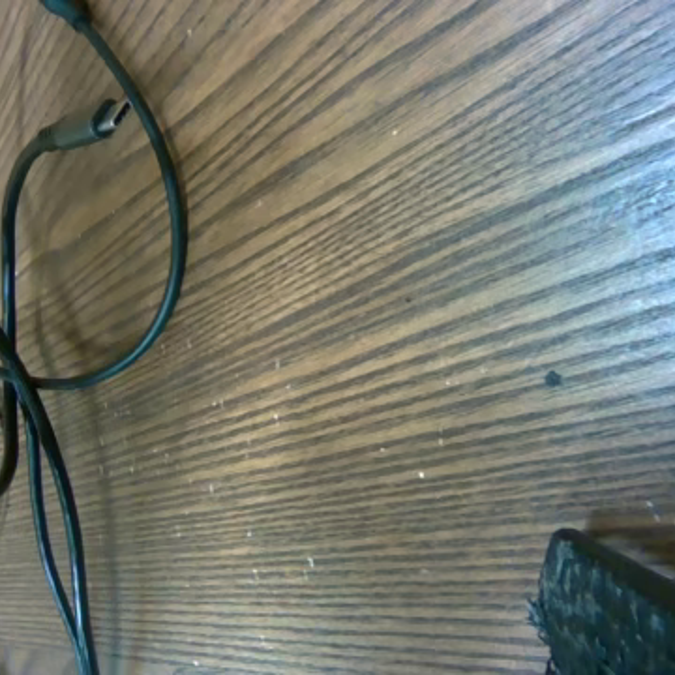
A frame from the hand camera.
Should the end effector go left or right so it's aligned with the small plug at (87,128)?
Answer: That's left.
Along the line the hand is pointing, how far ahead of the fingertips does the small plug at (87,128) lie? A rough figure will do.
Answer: Something like 15 cm.
